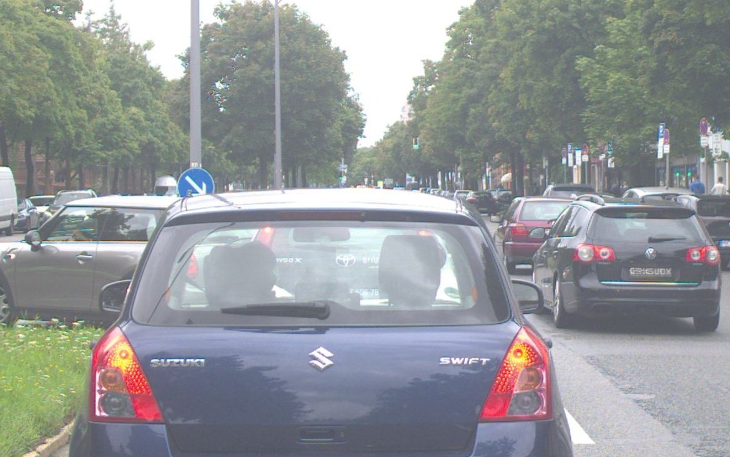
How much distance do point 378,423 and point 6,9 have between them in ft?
237

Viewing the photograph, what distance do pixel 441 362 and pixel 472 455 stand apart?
1.01 feet

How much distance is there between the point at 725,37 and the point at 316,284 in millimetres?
40906

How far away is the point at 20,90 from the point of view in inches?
3136

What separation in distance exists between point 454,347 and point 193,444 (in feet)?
2.88

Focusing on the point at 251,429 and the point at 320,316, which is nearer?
the point at 251,429

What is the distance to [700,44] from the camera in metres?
48.2

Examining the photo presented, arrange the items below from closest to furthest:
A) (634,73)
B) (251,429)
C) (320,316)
(251,429)
(320,316)
(634,73)

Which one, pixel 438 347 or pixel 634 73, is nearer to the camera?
pixel 438 347

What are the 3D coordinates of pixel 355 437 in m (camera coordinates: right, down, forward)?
(-0.03, 0.65, 6.73)

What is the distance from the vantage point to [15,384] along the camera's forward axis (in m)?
12.6

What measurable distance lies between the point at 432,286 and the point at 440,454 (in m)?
0.68

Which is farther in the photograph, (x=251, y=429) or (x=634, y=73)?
(x=634, y=73)

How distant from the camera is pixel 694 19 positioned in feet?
154

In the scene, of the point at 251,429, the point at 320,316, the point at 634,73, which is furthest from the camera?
the point at 634,73

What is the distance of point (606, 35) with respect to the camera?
70.0 m

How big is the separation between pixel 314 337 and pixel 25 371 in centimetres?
709

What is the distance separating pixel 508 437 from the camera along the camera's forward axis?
6.79 meters

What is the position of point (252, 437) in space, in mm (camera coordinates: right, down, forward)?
(-352, 650, 6729)

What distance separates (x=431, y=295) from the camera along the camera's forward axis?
7.10 m

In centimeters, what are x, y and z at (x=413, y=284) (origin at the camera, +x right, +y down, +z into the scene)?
(16, 18, 701)

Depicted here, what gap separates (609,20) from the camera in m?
65.6

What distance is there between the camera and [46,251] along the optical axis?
71.4 ft
